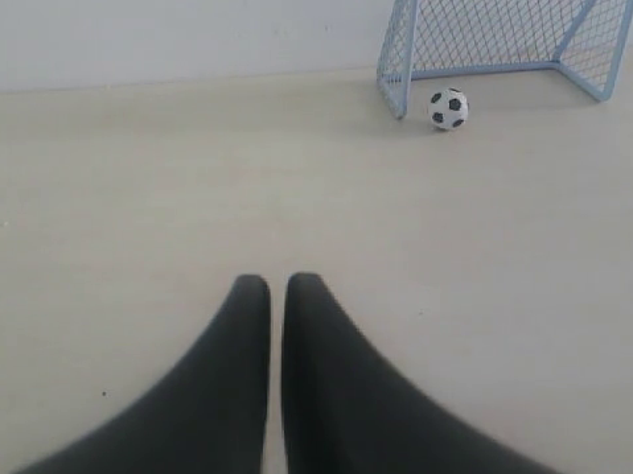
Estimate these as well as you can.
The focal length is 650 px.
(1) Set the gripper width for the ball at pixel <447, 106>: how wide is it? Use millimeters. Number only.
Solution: 33
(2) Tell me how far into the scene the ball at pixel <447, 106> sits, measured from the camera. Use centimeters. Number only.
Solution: 56.3
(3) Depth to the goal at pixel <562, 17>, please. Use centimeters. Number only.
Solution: 67.3
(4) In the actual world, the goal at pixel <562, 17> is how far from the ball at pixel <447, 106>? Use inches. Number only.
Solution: 8.2
